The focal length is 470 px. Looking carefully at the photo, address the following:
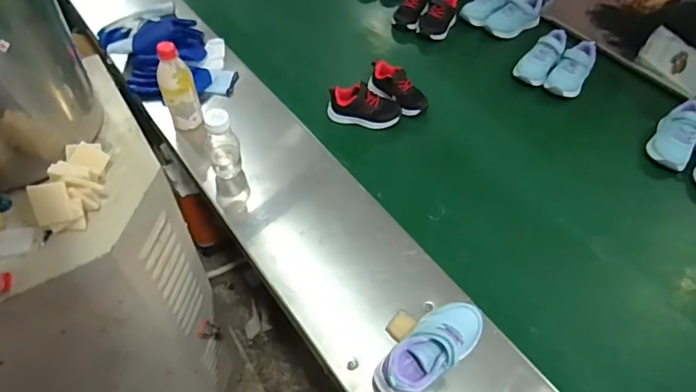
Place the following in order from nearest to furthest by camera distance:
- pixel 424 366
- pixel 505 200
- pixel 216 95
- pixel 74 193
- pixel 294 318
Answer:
pixel 74 193
pixel 424 366
pixel 294 318
pixel 505 200
pixel 216 95

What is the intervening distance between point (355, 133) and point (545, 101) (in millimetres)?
482

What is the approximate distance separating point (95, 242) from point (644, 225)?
96.3 cm

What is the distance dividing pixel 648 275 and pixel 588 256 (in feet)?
0.317

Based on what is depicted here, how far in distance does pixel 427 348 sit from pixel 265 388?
0.787 m

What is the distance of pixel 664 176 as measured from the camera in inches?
38.08

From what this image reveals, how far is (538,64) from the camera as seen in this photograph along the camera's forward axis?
1080 mm

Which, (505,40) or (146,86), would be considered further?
(505,40)

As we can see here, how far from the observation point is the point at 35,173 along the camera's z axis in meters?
0.608

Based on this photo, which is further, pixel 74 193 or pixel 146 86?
pixel 146 86

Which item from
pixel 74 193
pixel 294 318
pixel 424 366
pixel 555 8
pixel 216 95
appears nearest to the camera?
pixel 74 193

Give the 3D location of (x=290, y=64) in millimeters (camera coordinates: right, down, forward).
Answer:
(-135, -308, 1091)

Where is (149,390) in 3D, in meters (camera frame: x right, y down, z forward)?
(-0.375, 0.368, 0.879)

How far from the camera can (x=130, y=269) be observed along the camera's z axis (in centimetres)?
61.6

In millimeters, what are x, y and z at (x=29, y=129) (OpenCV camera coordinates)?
(-401, -84, 586)

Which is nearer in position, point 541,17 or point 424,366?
point 424,366

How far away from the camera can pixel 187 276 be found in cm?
80.1

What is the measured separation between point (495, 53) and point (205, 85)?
2.335 feet

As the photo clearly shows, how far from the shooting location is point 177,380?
90.3 cm

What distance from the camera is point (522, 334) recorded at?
73.1 centimetres

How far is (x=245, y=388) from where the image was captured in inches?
49.93

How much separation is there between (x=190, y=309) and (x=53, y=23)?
0.503 metres

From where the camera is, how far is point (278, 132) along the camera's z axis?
36.46 inches
